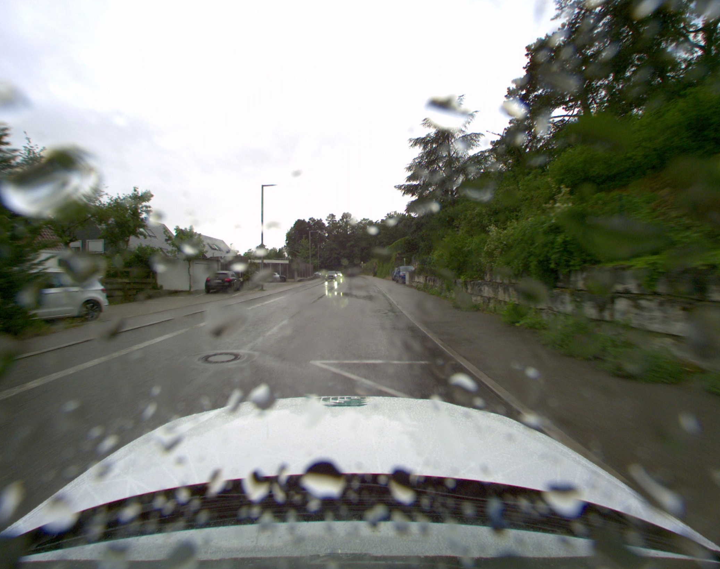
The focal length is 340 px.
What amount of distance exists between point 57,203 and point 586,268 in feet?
68.2

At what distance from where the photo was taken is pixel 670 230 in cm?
593

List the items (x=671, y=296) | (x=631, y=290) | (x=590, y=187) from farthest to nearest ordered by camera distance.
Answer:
1. (x=590, y=187)
2. (x=631, y=290)
3. (x=671, y=296)

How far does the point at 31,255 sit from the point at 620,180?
16683 mm

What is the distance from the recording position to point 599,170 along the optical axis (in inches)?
461

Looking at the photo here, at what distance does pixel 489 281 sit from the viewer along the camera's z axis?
11.3 m

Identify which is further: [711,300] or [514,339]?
[514,339]

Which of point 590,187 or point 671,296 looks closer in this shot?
point 671,296

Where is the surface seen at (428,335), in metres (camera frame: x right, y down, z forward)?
(1.54, 1.16, 8.03)

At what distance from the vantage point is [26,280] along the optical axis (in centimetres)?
678

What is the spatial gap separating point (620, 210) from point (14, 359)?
11278 millimetres

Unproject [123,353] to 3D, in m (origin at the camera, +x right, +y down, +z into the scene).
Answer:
(-4.44, 1.28, 6.03)

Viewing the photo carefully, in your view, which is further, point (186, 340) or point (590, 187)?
point (590, 187)

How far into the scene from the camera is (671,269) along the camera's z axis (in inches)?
200

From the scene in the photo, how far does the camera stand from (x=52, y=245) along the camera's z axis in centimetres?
706

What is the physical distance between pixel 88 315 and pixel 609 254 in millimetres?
13224

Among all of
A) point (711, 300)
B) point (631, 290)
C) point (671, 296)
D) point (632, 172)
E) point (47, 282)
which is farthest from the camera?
point (632, 172)

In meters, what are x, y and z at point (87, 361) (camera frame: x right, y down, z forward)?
(-4.67, 1.31, 5.47)

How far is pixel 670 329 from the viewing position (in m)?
5.03

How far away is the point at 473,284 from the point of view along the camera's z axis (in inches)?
505

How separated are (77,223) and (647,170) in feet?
87.5

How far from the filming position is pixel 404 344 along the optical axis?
7197 millimetres

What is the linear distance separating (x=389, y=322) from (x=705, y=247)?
657 centimetres
